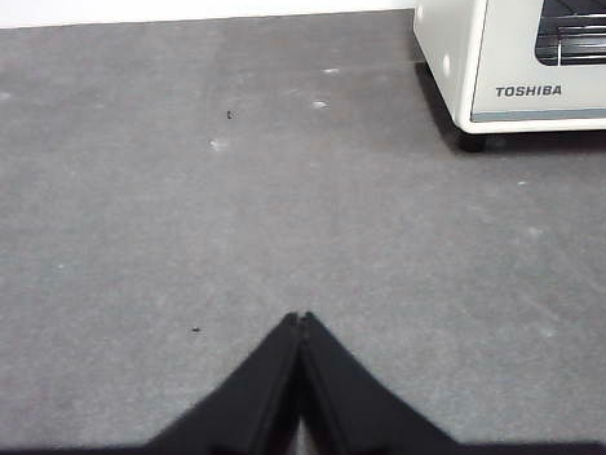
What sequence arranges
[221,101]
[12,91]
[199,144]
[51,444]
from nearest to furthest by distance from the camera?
[51,444] → [199,144] → [221,101] → [12,91]

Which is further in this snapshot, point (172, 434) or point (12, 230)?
point (12, 230)

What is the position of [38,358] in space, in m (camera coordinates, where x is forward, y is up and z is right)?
(0.272, -0.060, -0.122)

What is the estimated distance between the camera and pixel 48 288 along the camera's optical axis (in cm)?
31.0

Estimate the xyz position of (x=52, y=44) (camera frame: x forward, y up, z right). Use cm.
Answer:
(63.4, 19.9, -27.2)

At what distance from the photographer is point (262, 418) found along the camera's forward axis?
3.37 inches

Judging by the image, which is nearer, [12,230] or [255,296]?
[255,296]

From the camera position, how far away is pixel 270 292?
0.30m

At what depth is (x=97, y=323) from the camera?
28.9 centimetres

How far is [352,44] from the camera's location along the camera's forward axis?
601mm

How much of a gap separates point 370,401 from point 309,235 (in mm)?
252

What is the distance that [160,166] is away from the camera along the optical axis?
411 millimetres

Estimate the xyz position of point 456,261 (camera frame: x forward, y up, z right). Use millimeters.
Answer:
(318, -18, 83)

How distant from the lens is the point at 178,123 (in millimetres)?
467

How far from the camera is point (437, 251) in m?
0.33

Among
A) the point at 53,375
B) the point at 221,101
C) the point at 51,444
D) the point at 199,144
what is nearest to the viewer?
the point at 51,444

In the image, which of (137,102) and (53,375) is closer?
(53,375)

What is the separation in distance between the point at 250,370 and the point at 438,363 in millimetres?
178

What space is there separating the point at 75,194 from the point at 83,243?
57 mm

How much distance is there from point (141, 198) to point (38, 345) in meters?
0.13

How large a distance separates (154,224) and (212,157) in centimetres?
8.6

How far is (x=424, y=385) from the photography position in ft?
0.83

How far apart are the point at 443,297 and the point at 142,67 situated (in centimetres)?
40.3
